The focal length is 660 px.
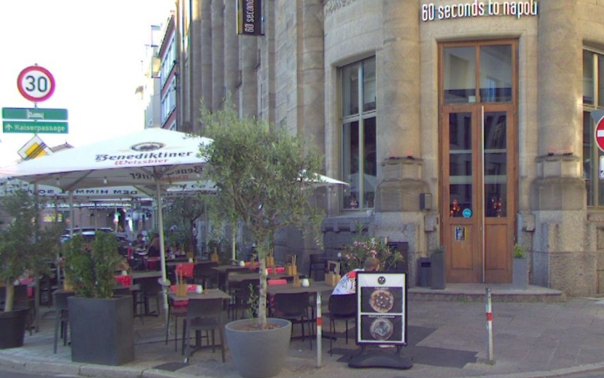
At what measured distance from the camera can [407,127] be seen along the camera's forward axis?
14.1 metres

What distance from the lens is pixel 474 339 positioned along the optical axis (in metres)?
9.09

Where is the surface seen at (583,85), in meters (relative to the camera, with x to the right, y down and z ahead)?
(6.08, -2.16, 14.06)

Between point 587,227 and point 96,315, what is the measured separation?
9.75 meters

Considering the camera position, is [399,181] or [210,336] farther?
[399,181]

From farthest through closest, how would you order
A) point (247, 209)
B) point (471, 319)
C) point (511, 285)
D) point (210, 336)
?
point (511, 285), point (471, 319), point (210, 336), point (247, 209)

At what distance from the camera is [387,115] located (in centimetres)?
1435

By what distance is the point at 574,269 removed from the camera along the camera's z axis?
42.9 ft

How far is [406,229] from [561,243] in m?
3.15

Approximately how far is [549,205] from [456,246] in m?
2.09

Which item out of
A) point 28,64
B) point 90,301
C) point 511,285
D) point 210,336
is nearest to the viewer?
point 90,301

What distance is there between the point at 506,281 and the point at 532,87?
4002 mm

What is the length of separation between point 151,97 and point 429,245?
60655mm

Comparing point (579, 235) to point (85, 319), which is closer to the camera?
point (85, 319)

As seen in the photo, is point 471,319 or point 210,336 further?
point 471,319

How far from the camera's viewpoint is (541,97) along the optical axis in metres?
13.8

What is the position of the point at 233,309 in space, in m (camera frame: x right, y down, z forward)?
(-1.23, 2.11, 11.98)

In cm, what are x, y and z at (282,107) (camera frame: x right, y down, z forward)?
(-52, -227, 1935)

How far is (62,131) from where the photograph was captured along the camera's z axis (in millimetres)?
11082

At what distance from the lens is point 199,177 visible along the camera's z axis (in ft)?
23.2

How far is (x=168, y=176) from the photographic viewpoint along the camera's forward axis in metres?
11.7

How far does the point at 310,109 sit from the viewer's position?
17.0m

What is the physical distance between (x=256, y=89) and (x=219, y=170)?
1745 centimetres
